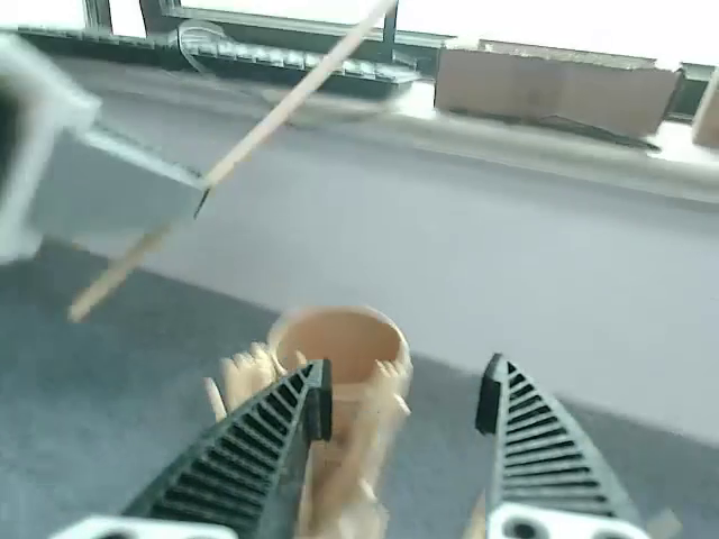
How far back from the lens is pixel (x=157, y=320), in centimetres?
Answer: Close to 55.6 centimetres.
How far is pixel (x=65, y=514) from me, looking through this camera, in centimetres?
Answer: 34.7 centimetres from the camera.
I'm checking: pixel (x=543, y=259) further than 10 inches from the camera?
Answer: yes
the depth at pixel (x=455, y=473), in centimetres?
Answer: Estimated at 41.1 centimetres.
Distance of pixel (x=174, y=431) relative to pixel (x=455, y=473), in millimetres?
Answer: 235 millimetres
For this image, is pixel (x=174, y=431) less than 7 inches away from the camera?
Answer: no
